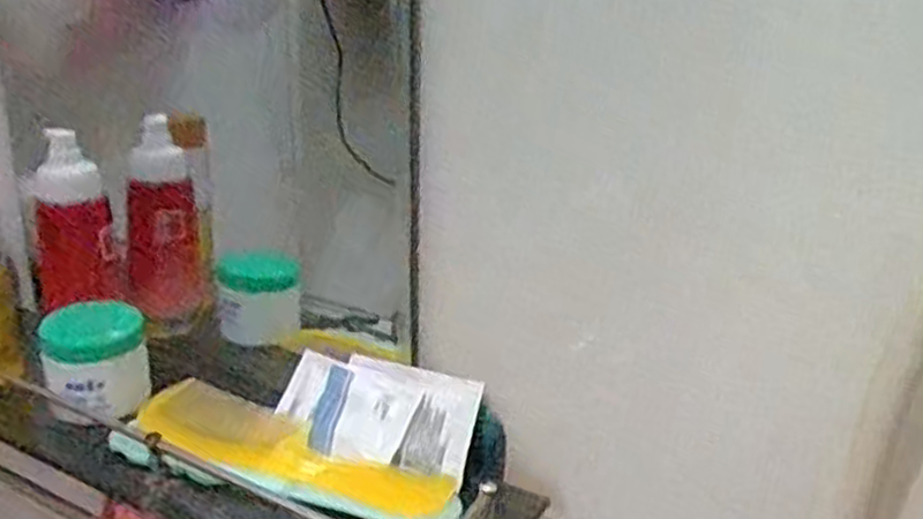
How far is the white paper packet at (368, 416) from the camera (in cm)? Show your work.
Endpoints: (283, 393), (472, 435)
Actual span ≈ 10.6 cm
Span in the image = √((472 − 283)² + (435 − 393)²) = 194 px
Focal length ≈ 870 px
Depth = focal length × actual span / span in the image = 870 × 10.6 / 194 = 47.5 cm
